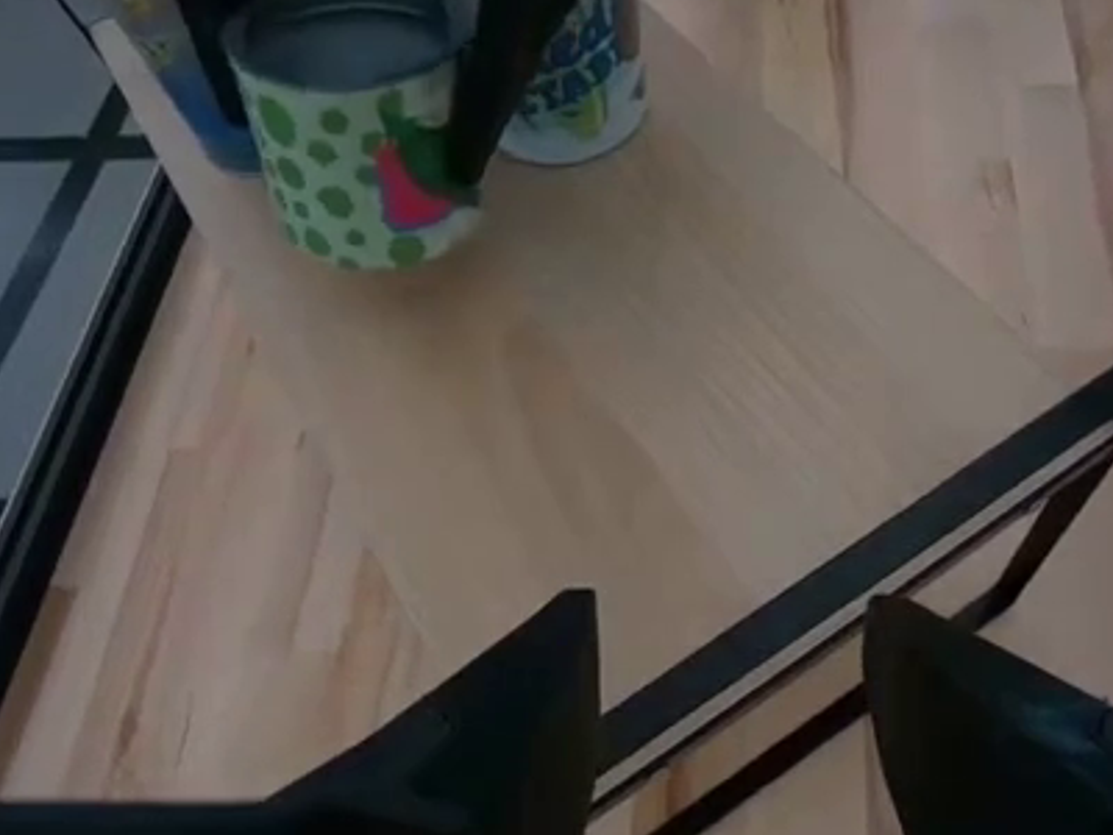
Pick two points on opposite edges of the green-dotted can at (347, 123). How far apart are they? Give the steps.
Physical size ≈ 5.2 cm
Edges: (255, 131), (449, 116)
Size in the image = √((449 - 255)² + (131 - 116)²) = 195 px
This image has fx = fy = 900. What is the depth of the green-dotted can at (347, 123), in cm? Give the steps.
Depth = focal length × physical size / size in the image = 900 × 5.2 / 195 = 24.0 cm
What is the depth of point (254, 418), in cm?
46.3
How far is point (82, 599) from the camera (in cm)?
42.4
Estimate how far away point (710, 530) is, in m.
0.254
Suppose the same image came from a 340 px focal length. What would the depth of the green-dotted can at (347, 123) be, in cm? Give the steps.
Depth = focal length × physical size / size in the image = 340 × 5.2 / 195 = 9.1 cm
